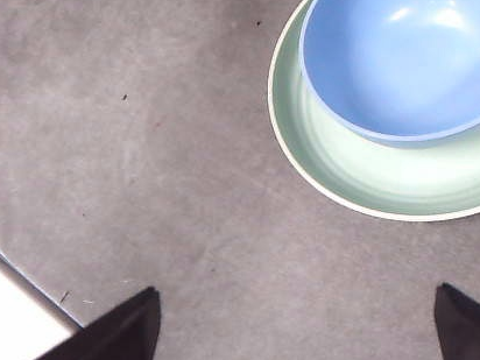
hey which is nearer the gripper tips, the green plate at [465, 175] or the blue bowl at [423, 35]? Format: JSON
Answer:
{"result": "green plate"}
